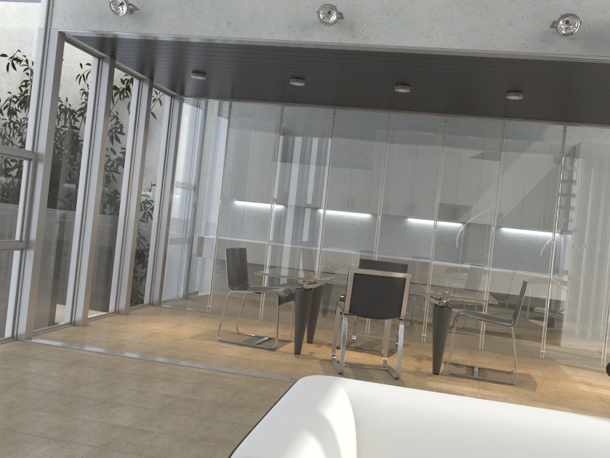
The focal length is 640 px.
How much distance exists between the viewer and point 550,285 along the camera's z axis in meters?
7.32

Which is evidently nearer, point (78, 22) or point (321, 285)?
point (78, 22)

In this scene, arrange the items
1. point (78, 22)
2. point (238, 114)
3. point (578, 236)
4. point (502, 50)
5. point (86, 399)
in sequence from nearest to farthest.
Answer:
point (86, 399) < point (502, 50) < point (78, 22) < point (578, 236) < point (238, 114)

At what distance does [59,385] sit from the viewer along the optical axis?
4.38 m

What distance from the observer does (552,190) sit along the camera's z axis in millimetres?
7329

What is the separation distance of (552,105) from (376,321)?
3.13 metres

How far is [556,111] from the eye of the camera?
676 centimetres

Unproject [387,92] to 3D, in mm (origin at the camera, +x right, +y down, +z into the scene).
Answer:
(853, -1420, 6664)

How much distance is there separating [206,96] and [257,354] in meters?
3.56

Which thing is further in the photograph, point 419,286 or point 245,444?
point 419,286

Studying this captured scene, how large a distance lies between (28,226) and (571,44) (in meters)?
4.63

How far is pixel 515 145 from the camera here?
745 cm

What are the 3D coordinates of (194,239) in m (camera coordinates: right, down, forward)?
(-1.40, 0.14, 8.18)

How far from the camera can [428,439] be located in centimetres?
216

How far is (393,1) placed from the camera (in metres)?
4.97

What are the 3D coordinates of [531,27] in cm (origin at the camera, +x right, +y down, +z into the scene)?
(169, -150, 478)

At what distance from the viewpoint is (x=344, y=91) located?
270 inches

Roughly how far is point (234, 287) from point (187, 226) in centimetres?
188

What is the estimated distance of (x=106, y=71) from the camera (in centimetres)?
643

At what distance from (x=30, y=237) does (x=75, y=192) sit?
85 centimetres

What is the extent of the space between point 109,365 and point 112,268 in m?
2.33

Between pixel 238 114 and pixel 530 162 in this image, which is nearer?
pixel 530 162

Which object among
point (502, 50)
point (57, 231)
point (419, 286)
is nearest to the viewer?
point (502, 50)
